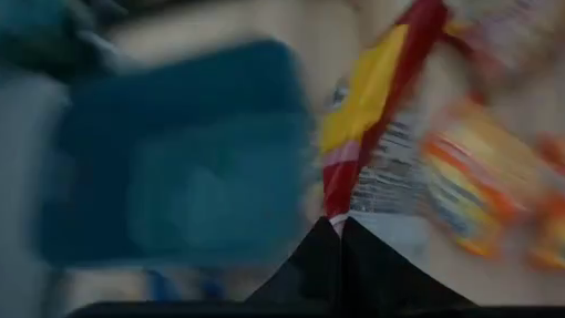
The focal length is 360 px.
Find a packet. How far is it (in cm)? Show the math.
Pixel: (481, 165)
Edges: (426, 136), (521, 219)
Span in the image = √((521 − 426)² + (219 − 136)²) = 126 px
Actual span ≈ 10.2 cm
Depth = focal length × actual span ÷ span in the image = 360 × 10.2 ÷ 126 = 29.1 cm
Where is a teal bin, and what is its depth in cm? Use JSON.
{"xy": [178, 164], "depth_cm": 42.7}
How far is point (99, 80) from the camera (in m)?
0.346
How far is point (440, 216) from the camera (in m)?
0.297
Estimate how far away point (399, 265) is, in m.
0.074
